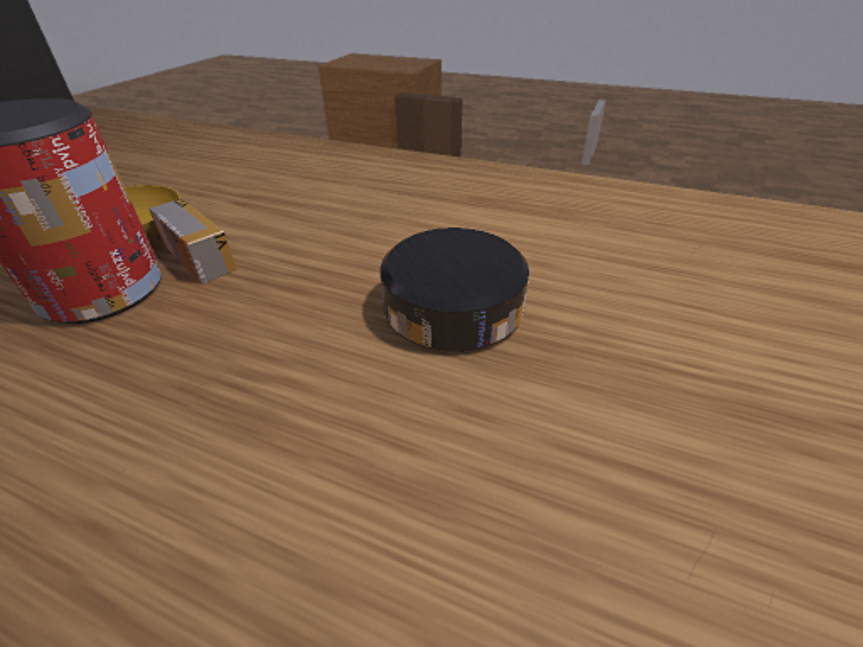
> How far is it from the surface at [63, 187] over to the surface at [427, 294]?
roughly 7.6 inches
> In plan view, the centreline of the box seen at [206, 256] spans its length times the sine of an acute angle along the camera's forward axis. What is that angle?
roughly 47°
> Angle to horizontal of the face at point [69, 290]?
roughly 90°
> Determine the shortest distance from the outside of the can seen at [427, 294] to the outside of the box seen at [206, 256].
roughly 4.4 inches
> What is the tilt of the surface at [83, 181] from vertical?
roughly 0°
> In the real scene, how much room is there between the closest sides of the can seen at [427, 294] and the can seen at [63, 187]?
roughly 5.9 inches
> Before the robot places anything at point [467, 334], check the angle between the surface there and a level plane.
roughly 90°
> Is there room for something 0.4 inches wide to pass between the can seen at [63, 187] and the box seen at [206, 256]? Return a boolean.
true
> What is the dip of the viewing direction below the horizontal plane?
roughly 40°
